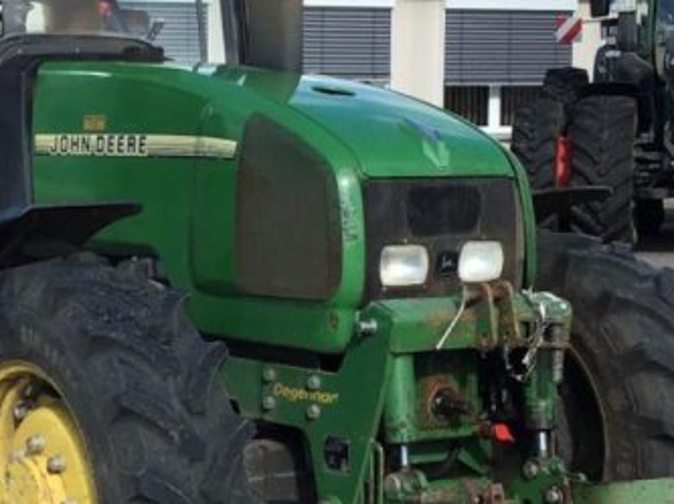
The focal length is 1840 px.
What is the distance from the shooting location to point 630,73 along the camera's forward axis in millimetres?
17679

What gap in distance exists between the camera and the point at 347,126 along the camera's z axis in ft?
16.0

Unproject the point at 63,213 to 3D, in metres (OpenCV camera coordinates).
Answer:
(-0.74, -0.11, 4.97)

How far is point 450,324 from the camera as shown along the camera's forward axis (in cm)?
472

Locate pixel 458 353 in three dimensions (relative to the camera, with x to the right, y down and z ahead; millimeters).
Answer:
(318, 267, 4907)

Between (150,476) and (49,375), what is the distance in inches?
18.6

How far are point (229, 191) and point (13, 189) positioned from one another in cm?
86

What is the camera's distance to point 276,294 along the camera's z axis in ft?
15.8

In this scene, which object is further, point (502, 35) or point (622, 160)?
point (502, 35)

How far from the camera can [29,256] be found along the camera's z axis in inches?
200

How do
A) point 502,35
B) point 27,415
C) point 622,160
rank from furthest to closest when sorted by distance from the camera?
point 502,35
point 622,160
point 27,415

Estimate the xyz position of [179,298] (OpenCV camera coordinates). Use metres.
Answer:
(-0.39, 0.12, 4.59)

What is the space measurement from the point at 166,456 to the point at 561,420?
4.78ft

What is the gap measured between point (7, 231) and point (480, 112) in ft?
65.2

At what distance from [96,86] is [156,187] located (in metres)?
0.40

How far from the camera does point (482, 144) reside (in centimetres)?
517

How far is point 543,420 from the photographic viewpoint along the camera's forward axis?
483cm

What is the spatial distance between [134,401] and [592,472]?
61.8 inches

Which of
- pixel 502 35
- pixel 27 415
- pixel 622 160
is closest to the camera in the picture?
pixel 27 415

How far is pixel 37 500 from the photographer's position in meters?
4.61

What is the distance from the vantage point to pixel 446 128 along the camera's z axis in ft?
16.9

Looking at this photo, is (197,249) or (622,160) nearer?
(197,249)
